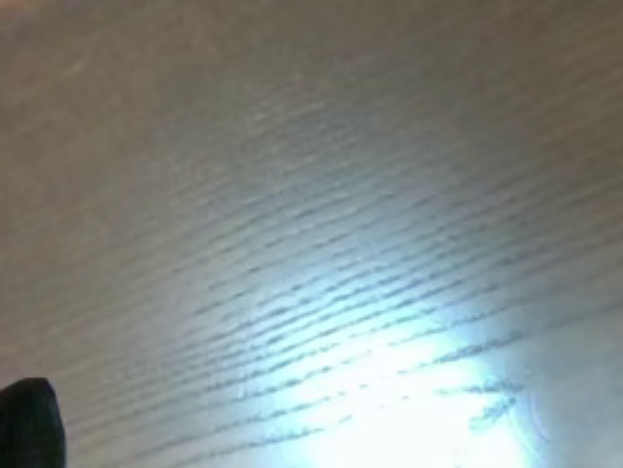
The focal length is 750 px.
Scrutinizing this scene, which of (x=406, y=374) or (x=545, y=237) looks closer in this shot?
(x=545, y=237)

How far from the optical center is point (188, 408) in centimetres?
28.3

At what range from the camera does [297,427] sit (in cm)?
27.9

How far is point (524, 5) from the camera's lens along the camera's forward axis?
0.740 ft

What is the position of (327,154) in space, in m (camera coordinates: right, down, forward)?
(0.006, -0.027, 0.249)

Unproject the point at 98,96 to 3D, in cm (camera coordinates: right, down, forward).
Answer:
(-6.8, -4.5, 25.4)

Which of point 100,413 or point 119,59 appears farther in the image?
point 100,413

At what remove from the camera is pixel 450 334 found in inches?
10.28

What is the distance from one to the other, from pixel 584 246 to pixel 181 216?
13.6cm

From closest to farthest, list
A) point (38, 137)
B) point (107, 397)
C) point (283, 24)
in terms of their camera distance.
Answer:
point (283, 24), point (38, 137), point (107, 397)

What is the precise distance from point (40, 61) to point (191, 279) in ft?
0.28

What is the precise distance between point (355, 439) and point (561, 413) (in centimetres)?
7.4

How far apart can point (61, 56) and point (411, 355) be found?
153 mm

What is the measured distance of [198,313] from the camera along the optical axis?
272 mm

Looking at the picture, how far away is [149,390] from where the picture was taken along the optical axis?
28.3 cm

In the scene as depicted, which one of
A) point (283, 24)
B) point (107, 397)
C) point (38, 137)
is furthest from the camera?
point (107, 397)

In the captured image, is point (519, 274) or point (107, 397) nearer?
point (519, 274)

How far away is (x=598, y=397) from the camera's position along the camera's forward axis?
260 millimetres

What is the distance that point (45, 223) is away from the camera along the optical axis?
27.0 cm

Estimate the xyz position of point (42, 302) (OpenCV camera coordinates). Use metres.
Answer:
(-0.091, 0.023, 0.279)

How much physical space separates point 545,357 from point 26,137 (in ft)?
0.62

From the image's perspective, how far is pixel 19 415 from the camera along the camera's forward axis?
9.6 centimetres

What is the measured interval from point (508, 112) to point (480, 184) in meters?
0.03
